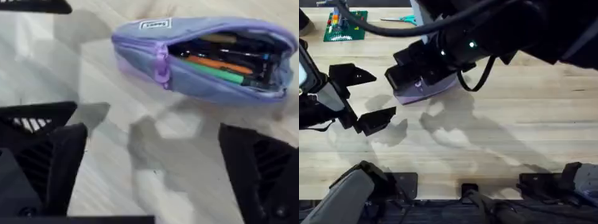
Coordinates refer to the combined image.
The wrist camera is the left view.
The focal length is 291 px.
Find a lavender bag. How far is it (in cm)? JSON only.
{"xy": [211, 30], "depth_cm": 29.4}
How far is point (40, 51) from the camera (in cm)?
43.6
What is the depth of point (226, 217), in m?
0.398
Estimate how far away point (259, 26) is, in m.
0.282
